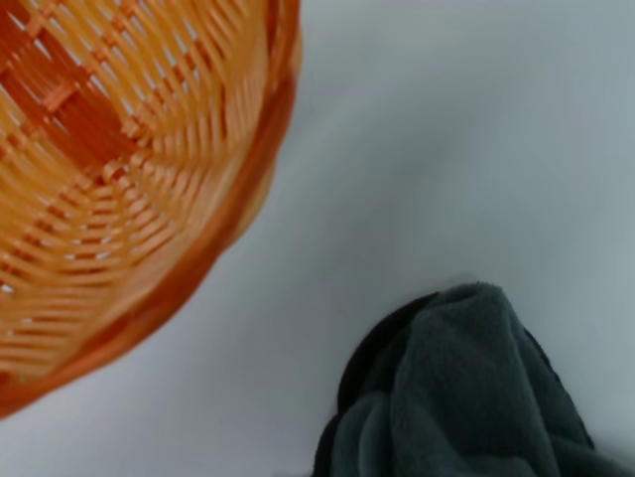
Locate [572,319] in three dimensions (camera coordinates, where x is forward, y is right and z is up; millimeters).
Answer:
(278, 122, -39)

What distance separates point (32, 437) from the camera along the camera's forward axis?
276mm

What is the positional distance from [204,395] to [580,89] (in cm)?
22.2

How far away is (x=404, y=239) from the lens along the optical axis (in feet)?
0.926

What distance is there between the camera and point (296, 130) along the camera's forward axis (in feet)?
0.942

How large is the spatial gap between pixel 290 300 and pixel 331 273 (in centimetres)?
2.3

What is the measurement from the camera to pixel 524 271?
28.0cm

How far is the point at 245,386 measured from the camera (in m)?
0.278

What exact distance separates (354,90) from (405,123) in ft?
0.092

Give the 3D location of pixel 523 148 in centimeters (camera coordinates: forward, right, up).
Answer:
(28.5, 10.2, 3.9)

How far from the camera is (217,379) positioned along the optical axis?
0.915 ft

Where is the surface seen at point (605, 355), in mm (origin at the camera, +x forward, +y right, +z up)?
(277, 136, -55)

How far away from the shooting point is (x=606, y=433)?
0.900 ft

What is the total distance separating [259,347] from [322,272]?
4.4 cm

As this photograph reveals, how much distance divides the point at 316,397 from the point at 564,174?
15.2 centimetres

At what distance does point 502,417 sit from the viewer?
23.7 cm

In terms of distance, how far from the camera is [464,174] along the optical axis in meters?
0.284

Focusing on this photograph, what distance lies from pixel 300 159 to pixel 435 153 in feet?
0.204
